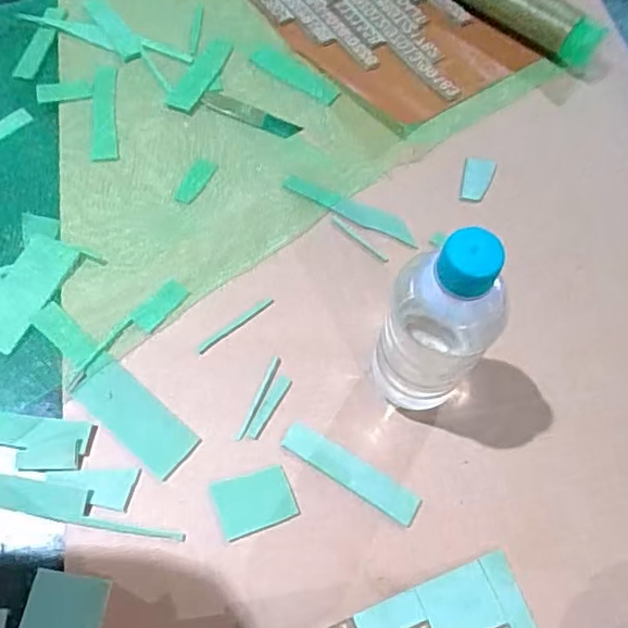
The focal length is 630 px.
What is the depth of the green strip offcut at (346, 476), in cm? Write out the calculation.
Opposite edges: (287, 429), (416, 514)
Actual span ≈ 10.5 cm
Span in the image = sqrt((416 - 287)^2 + (514 - 429)^2) = 154 px
Depth = focal length * actual span / span in the image = 630 * 10.5 / 154 = 43.0 cm
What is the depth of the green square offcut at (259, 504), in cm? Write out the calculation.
Opposite edges: (215, 514), (293, 490)
Actual span ≈ 5.4 cm
Span in the image = sqrt((293 - 215)^2 + (514 - 490)^2) = 82 px
Depth = focal length * actual span / span in the image = 630 * 5.4 / 82 = 41.5 cm
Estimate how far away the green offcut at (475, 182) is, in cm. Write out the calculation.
Opposite edges: (481, 158), (473, 202)
Actual span ≈ 3.9 cm
Span in the image = sqrt((481 - 473)^2 + (202 - 158)^2) = 45 px
Depth = focal length * actual span / span in the image = 630 * 3.9 / 45 = 54.6 cm
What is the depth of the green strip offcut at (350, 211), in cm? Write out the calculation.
Opposite edges: (284, 183), (412, 235)
Actual span ≈ 11.4 cm
Span in the image = sqrt((412 - 284)^2 + (235 - 183)^2) = 138 px
Depth = focal length * actual span / span in the image = 630 * 11.4 / 138 = 52.0 cm
